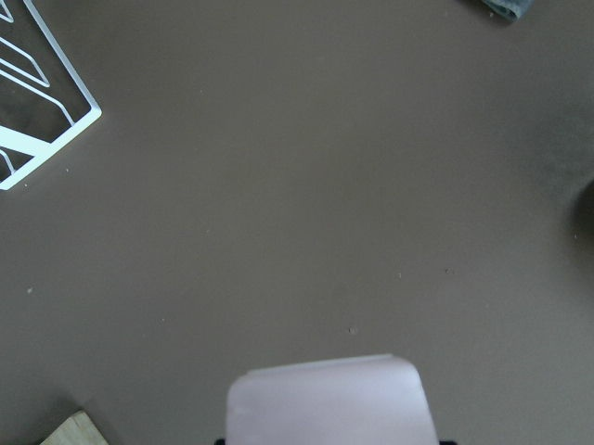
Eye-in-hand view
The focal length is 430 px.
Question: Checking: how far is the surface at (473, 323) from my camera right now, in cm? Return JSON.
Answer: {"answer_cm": 34.9}

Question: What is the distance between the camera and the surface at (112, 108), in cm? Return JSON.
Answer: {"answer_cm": 41.9}

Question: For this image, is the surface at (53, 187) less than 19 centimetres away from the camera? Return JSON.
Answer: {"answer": false}

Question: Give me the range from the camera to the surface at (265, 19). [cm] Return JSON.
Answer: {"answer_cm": 39.8}

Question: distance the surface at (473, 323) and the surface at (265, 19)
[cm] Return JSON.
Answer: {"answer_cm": 32.5}

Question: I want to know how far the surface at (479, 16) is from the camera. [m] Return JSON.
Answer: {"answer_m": 0.365}

